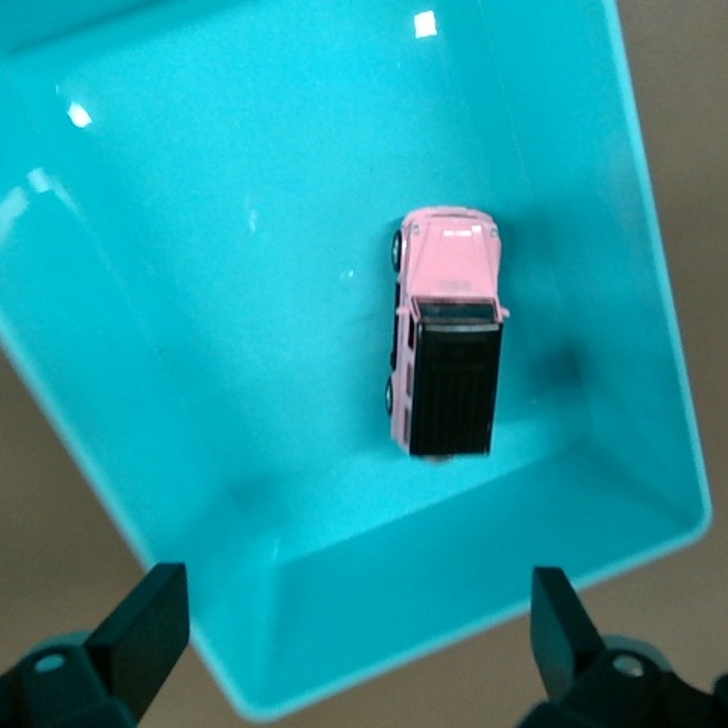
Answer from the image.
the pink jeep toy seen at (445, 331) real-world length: 12.6cm
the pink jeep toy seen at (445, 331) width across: 5.3cm
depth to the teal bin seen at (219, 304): 30.4cm
